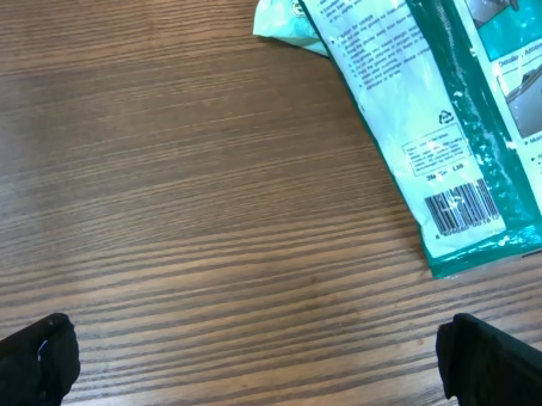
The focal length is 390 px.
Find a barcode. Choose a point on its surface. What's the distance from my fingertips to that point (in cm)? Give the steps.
Where the fingertips would meet: at (260, 334), depth ≈ 9.5 cm
Barcode: at (463, 205), depth ≈ 23.6 cm
Ahead = object depth - fingertip depth = 23.6 - 9.5 = 14.1 cm
Right of the fingertips ≈ 12.3 cm
Down from the fingertips ≈ -2.8 cm
Total distance = √(ahead² + right² + down²) = √(14.1² + 12.3² + (-2.8)²) = 18.9 cm
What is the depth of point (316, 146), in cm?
26.8
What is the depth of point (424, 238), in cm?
25.3
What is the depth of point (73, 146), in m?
0.245
